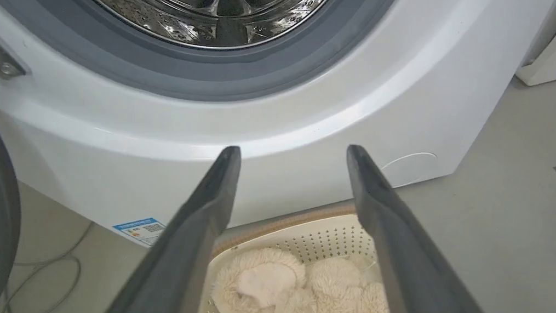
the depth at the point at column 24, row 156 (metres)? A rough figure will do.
0.30 metres.

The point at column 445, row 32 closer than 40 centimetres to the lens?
Yes.

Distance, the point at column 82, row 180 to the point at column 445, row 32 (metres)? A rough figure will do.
0.44 metres.

